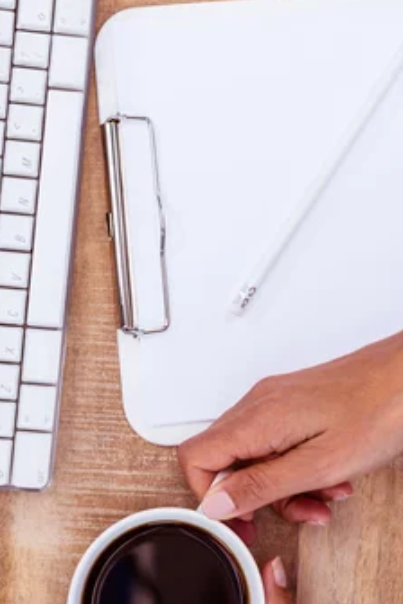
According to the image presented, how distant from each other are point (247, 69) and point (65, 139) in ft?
0.45

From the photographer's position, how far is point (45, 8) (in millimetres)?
643

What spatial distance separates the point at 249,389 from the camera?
27.0 inches

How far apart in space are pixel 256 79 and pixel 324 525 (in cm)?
31

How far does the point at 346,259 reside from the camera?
69cm

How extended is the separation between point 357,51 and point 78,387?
30cm

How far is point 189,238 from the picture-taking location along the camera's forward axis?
69 centimetres

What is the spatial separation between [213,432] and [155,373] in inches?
2.5

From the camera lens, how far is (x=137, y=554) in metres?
0.64

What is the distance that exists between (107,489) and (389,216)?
26 cm

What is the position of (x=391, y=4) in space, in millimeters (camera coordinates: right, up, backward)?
(132, 206, -703)

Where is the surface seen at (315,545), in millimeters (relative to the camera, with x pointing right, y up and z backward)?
(77, -163, -699)

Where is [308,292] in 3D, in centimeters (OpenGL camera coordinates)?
(7, 1, -69)

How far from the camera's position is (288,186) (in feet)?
2.28

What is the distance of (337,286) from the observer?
693mm

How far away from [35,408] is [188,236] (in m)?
0.15

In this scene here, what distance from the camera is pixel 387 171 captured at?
70 centimetres

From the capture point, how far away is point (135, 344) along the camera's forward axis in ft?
2.25
